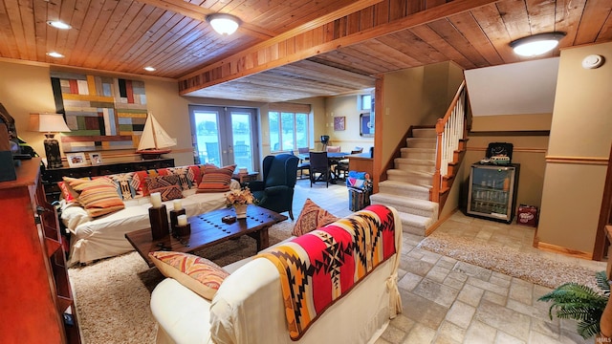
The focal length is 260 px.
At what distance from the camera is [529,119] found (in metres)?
3.63

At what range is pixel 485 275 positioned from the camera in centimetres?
238

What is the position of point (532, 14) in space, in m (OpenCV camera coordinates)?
(1.60, -1.11, 1.81)

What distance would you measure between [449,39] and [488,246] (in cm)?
229

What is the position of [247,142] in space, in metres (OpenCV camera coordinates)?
(-1.54, -0.76, 6.69)

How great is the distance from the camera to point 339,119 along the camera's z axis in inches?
330

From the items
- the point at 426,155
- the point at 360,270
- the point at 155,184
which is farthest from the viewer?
the point at 426,155

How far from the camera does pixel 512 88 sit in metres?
3.38

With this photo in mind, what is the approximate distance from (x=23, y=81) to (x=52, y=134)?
29.8 inches

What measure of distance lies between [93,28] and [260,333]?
3105 mm

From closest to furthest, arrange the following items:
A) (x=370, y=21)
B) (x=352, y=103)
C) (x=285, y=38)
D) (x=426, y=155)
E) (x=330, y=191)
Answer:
(x=370, y=21) → (x=285, y=38) → (x=426, y=155) → (x=330, y=191) → (x=352, y=103)

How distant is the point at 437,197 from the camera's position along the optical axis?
349 centimetres

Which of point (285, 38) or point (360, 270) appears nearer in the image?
point (360, 270)

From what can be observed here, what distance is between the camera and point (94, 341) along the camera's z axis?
1.68 meters

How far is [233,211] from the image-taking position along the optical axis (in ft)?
9.41

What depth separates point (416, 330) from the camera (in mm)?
1752

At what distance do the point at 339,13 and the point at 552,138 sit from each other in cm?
256

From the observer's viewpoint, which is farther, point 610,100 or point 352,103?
point 352,103

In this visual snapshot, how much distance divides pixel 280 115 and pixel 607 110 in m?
6.43

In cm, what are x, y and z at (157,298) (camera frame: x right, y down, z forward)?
(-70, 59, 120)

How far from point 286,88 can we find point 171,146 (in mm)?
2477

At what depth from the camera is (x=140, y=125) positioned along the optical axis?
4539mm

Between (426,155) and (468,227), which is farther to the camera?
(426,155)
